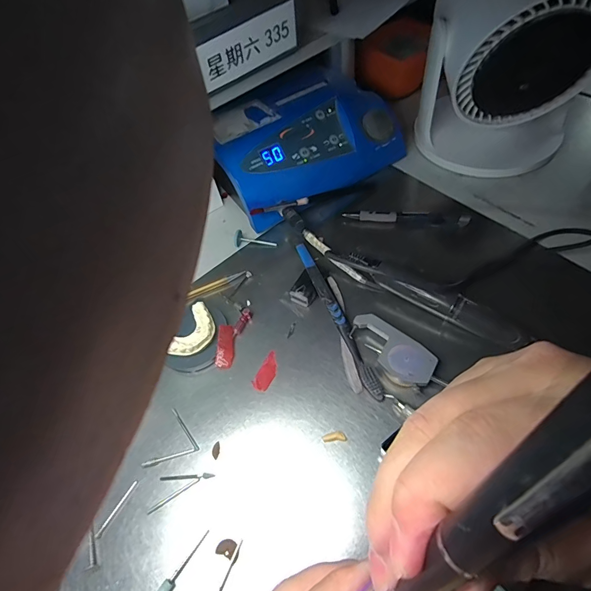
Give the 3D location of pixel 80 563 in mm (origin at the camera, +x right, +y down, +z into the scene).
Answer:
(-153, 191, 268)

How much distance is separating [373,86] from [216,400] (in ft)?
1.609

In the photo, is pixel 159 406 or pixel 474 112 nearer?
pixel 159 406

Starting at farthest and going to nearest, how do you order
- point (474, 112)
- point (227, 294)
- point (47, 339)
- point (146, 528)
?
1. point (474, 112)
2. point (227, 294)
3. point (47, 339)
4. point (146, 528)

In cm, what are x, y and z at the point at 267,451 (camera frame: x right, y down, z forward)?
(-2.2, 12.4, 29.8)

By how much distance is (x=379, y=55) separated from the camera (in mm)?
530

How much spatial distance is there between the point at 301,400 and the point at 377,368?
0.069 metres

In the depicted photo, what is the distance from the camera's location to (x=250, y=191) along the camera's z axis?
0.406 m

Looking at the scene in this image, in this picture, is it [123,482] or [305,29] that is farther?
[305,29]

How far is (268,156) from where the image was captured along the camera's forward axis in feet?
1.348

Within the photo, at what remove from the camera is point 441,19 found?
1.280ft

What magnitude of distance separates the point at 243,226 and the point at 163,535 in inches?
12.30

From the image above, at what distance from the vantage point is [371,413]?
30.6cm

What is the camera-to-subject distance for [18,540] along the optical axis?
0.859 feet

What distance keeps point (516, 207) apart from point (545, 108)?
0.118 meters

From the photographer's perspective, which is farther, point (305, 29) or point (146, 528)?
point (305, 29)

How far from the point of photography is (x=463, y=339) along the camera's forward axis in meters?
0.337

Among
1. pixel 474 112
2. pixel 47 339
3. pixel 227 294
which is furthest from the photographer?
pixel 474 112

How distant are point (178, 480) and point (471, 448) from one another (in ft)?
0.844

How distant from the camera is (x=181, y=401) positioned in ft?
1.084

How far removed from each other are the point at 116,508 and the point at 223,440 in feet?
0.299

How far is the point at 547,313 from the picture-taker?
377 mm

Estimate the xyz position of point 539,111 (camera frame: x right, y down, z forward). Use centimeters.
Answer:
(27.8, -21.0, 42.8)
